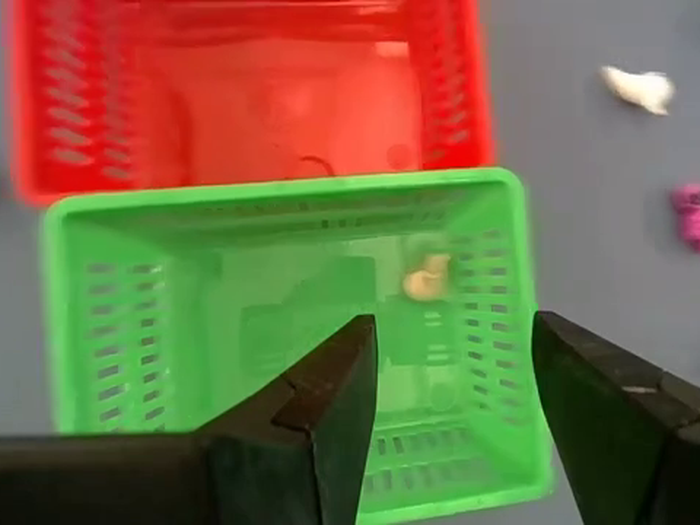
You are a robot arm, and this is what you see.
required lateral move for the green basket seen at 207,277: left
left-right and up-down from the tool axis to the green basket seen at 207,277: 9.6 cm left, 2.1 cm down
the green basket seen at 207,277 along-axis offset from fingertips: 9.0 cm
